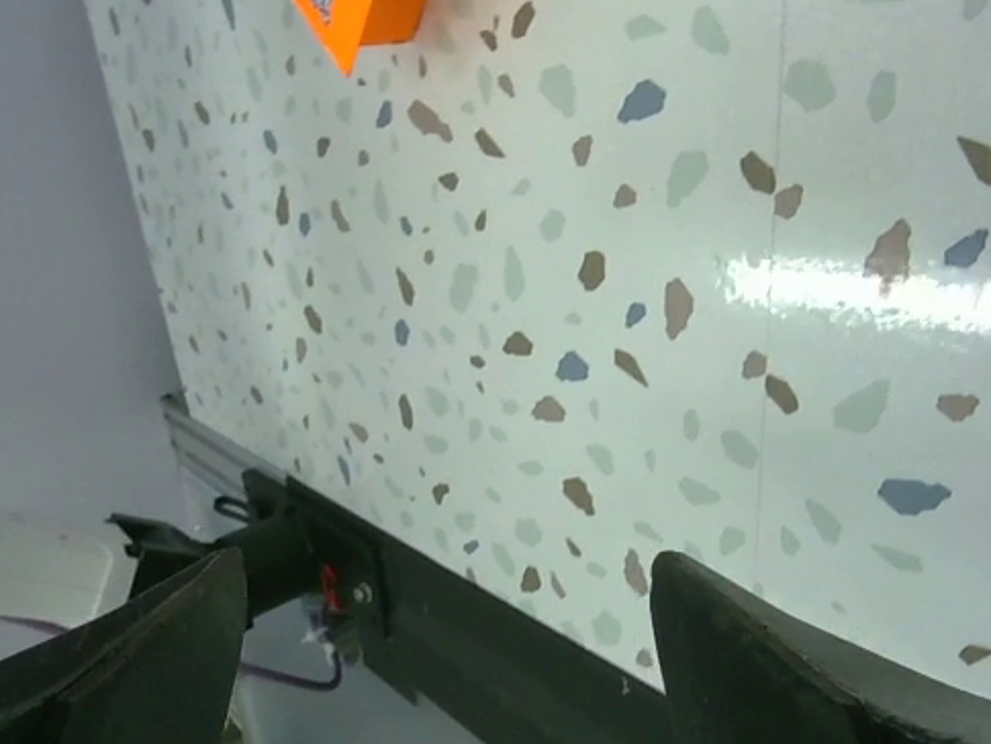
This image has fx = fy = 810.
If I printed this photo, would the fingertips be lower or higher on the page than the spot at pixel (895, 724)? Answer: higher
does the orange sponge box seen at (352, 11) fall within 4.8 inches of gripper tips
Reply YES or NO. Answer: NO
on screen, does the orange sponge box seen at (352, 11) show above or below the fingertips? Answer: above
